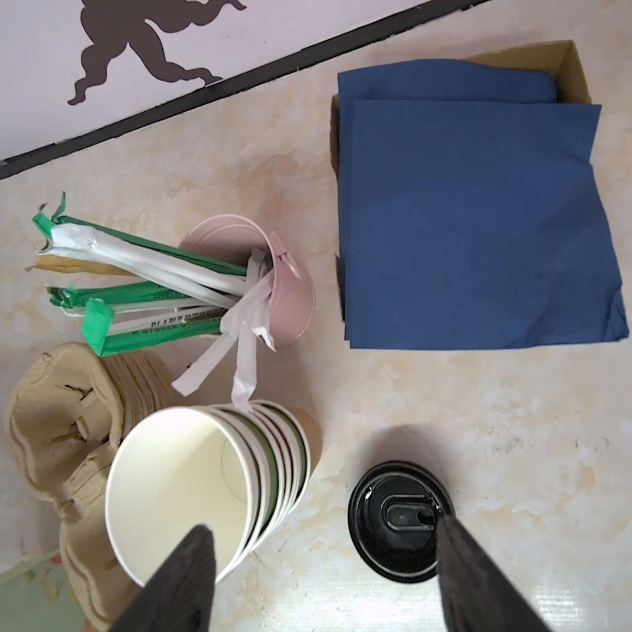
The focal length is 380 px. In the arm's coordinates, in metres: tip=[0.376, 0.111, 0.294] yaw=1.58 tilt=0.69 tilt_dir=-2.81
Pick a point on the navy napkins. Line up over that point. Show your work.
Navy napkins: pixel (472, 224)
Where the gripper would land: (402, 440)
Error right in the picture ≈ 0.067 m
Error up in the picture ≈ 0.168 m
Picture right, in the arm's axes = (cos(yaw), sin(yaw)) = (cos(1.58), sin(1.58)) = (-0.009, 1.000)
Picture up, in the arm's axes = (-sin(yaw), cos(yaw)) = (-1.000, -0.009)
Move = error right × picture right + error up × picture up = 0.067 × (-0.009, 1.000) + 0.168 × (-1.000, -0.009) = (-0.169, 0.065) m
Goal = tip + move = (0.376, 0.111) + (-0.169, 0.065) = (0.207, 0.176) m
Length of the move = √((-0.169)² + 0.065²) = 0.181 m
Already lined up (within 0.02 m)? 0.181 ≥ 0.02, so no
